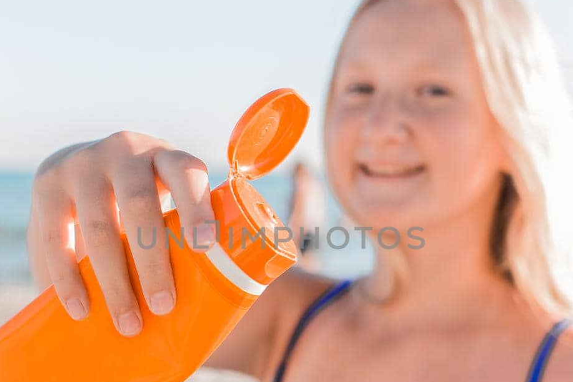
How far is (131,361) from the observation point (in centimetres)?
83

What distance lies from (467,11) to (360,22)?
21 cm

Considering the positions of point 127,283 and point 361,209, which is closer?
point 127,283

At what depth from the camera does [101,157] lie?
34.7 inches

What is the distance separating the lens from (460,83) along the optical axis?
1280 millimetres

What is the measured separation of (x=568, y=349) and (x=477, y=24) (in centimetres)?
60

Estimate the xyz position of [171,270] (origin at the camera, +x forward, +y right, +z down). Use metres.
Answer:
(0.81, -0.13, 0.09)

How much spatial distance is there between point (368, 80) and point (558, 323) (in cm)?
58

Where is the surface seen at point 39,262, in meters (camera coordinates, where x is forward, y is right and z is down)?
(1.12, -0.39, 0.11)

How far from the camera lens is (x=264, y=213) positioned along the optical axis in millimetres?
821

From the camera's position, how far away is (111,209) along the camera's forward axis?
858 millimetres

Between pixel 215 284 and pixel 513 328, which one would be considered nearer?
pixel 215 284

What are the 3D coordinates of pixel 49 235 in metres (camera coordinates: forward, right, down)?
(0.88, -0.30, 0.06)

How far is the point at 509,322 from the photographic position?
1.37 m

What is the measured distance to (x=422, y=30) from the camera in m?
1.30

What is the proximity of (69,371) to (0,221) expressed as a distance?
1105 inches

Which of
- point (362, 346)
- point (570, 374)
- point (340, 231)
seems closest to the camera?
point (570, 374)

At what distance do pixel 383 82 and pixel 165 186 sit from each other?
59cm

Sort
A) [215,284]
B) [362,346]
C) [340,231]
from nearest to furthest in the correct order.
[215,284], [362,346], [340,231]

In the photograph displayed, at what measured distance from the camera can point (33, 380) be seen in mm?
830

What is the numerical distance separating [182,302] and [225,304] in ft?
0.16

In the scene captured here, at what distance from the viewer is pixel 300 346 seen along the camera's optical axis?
5.00 feet
